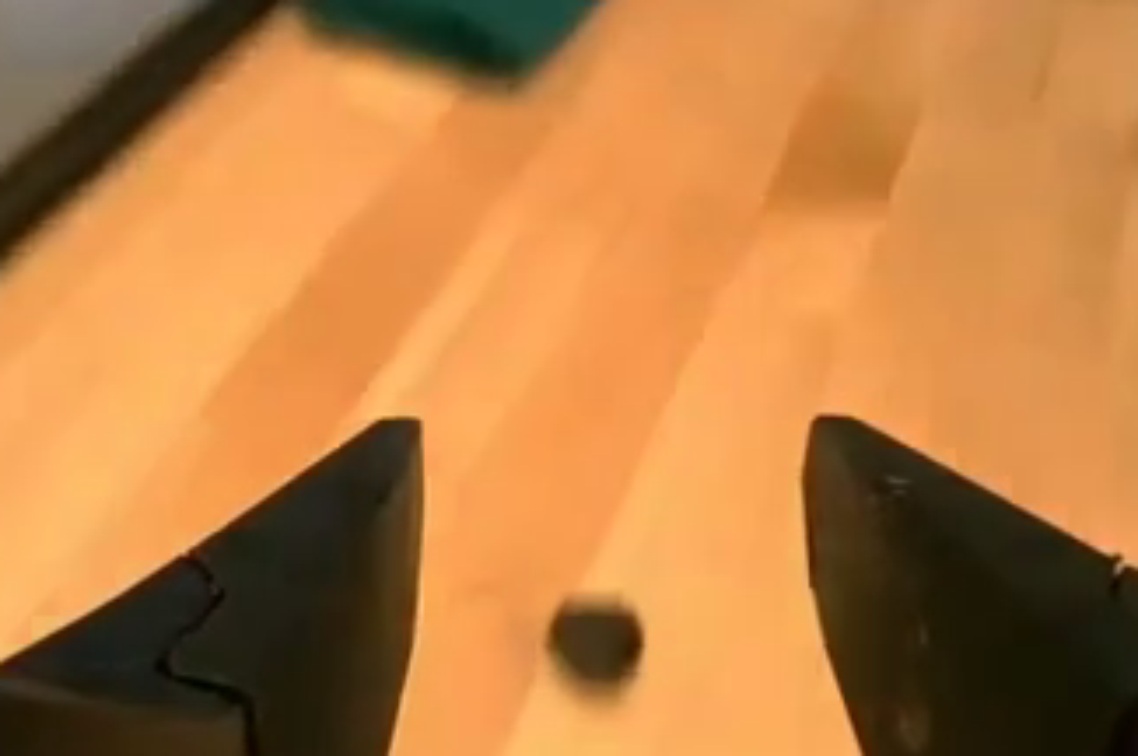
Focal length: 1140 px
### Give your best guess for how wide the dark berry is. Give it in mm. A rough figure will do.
28 mm.

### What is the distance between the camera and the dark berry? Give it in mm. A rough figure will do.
331 mm.

